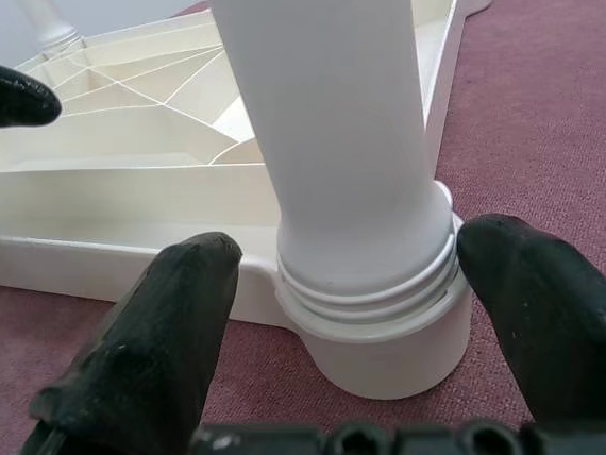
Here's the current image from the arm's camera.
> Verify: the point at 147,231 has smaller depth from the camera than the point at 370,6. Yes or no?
no
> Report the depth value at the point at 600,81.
Close to 0.203 m.
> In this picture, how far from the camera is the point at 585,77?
Its depth is about 0.210 m.
